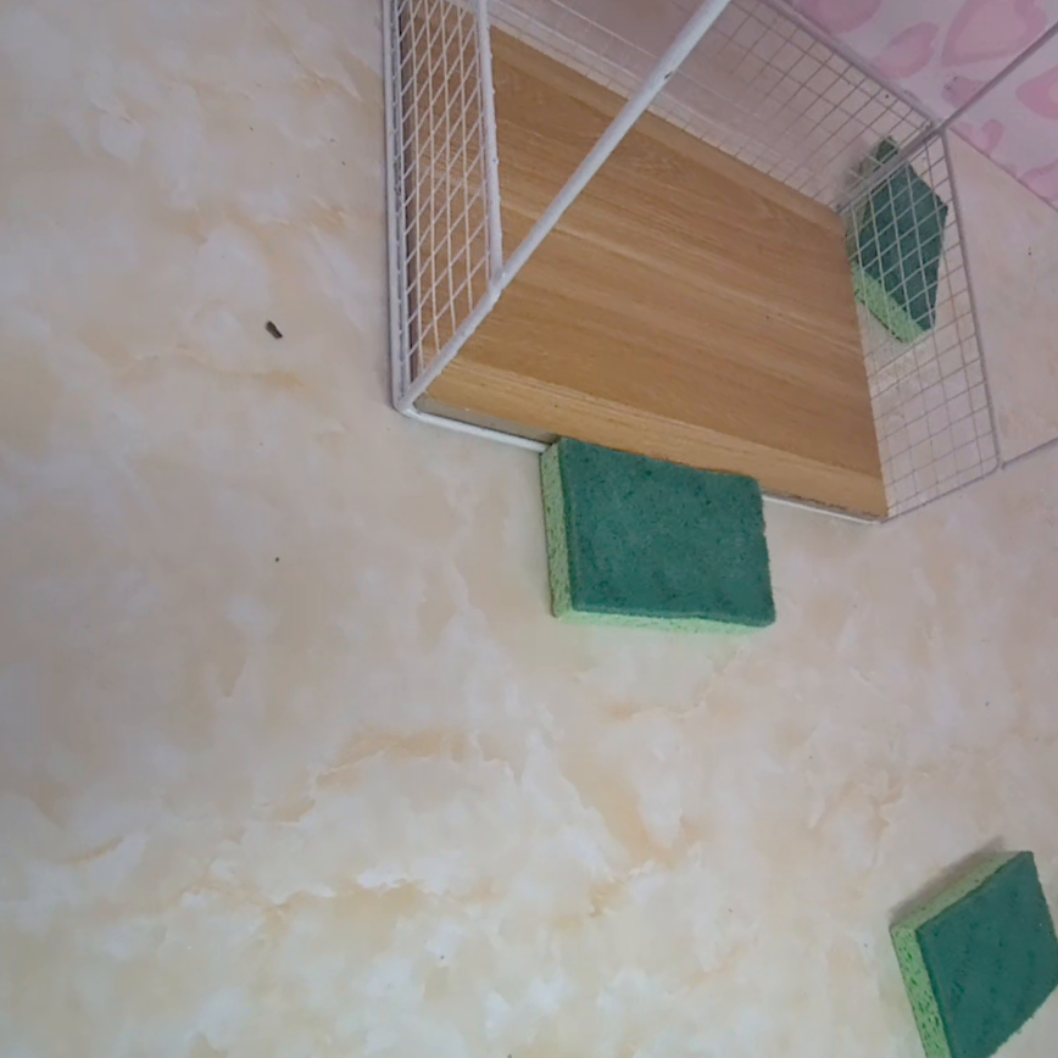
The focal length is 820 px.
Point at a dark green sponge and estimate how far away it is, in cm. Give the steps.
Position in the image: (657, 529)
Endpoints: (657, 460), (657, 625)
Size in the image = 625 - 460 = 165 px
Actual size ~ 7.4 cm
Depth = focal length * actual size / size in the image = 820 * 7.4 / 165 = 36.8 cm
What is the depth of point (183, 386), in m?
0.280
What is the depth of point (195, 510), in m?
0.273
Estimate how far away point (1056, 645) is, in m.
0.579
